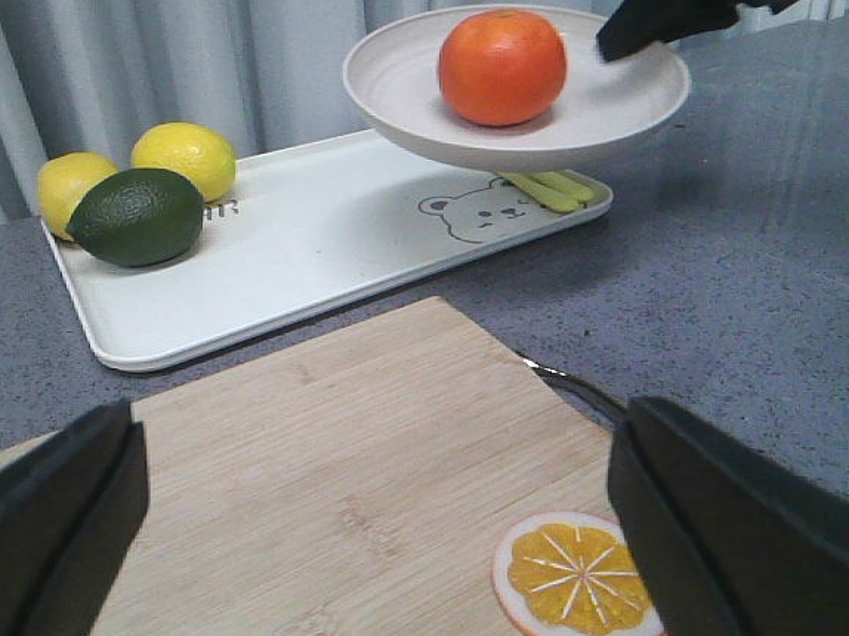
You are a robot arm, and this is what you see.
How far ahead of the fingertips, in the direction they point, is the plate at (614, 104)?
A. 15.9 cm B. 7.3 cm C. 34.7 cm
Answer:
C. 34.7 cm
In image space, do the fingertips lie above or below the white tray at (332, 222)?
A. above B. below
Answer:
B. below
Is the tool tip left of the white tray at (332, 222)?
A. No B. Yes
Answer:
A. No
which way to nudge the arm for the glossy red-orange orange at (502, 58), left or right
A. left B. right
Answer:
B. right
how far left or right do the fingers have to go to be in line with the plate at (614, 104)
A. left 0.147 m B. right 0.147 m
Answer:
B. right 0.147 m
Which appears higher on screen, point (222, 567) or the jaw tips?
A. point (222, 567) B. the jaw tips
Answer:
B. the jaw tips
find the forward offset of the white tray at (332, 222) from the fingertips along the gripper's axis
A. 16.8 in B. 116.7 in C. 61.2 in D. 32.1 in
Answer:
A. 16.8 in
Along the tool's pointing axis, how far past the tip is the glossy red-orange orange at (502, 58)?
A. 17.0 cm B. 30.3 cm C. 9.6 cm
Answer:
B. 30.3 cm
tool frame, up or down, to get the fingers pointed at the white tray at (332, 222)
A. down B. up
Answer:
A. down
